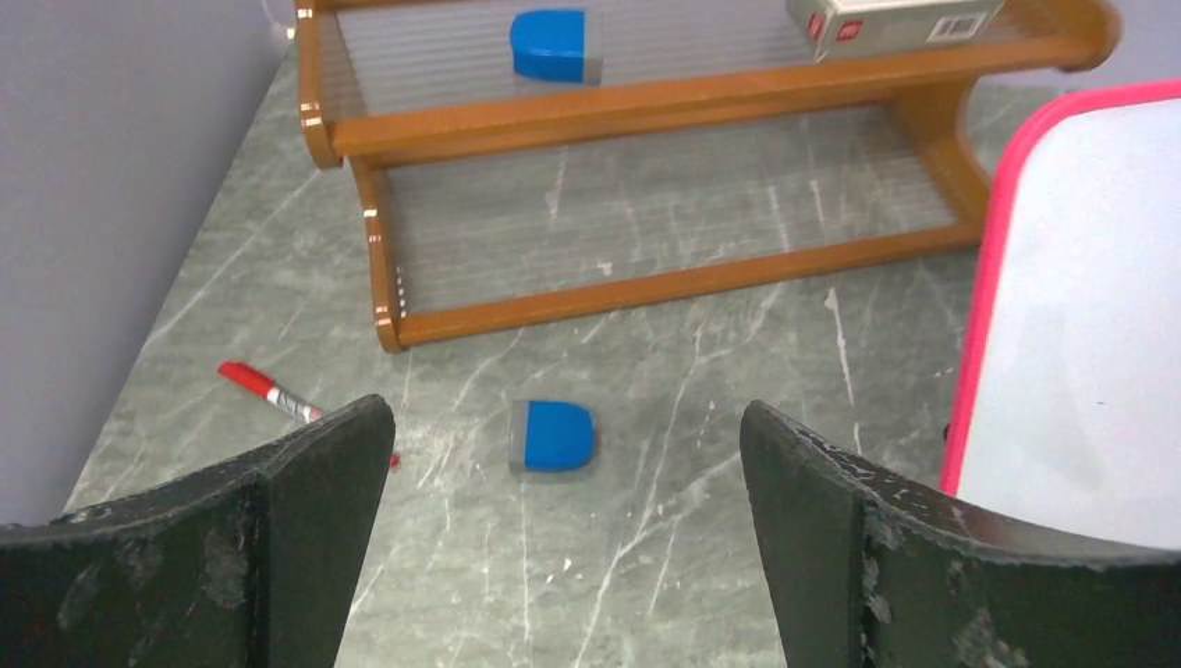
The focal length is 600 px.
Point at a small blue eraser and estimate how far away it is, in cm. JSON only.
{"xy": [554, 35], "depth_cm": 33.4}
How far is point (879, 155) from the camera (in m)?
0.547
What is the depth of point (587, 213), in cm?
49.8
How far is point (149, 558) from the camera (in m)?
0.067
